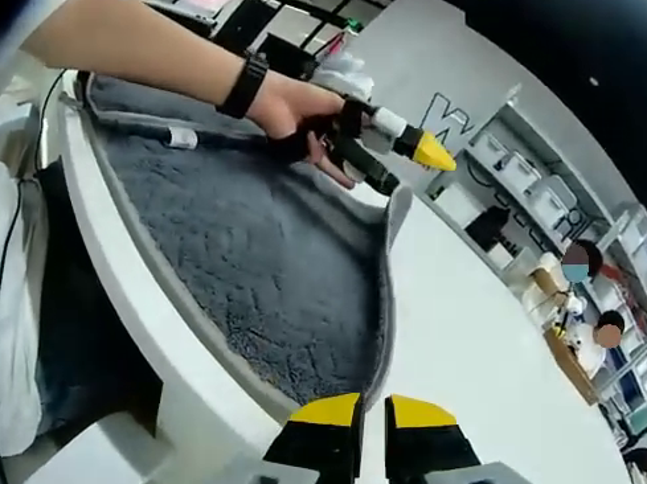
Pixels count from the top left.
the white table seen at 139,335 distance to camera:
3.9 in
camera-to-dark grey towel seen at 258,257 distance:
7.1 in
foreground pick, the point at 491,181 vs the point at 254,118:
the point at 254,118
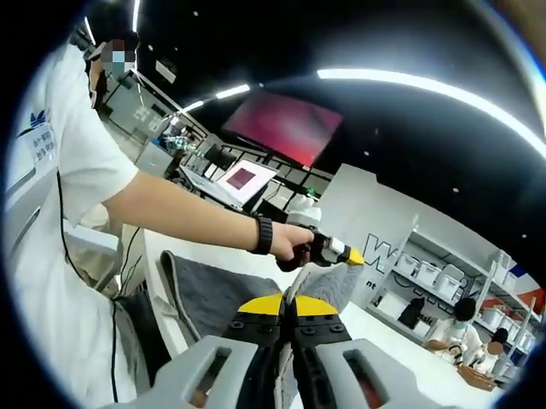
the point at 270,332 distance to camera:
2.7 in
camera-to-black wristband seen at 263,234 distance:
11.4 in
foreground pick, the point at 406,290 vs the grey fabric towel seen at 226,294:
the grey fabric towel seen at 226,294
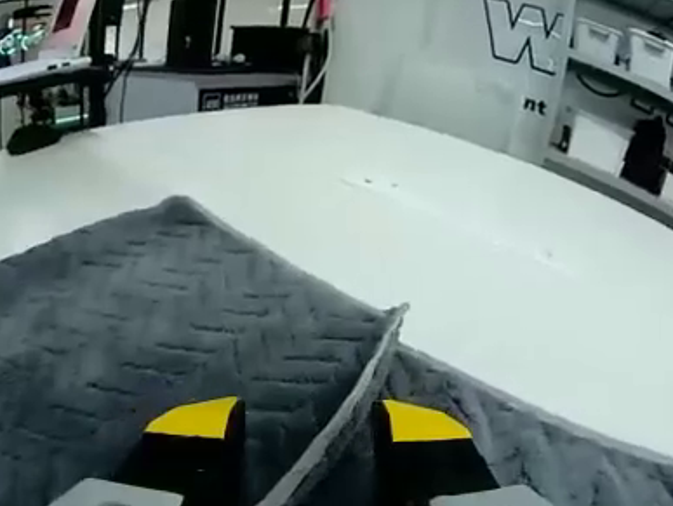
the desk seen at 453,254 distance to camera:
12.0 in
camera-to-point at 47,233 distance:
8.8 in
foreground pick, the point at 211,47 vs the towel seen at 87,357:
the towel seen at 87,357
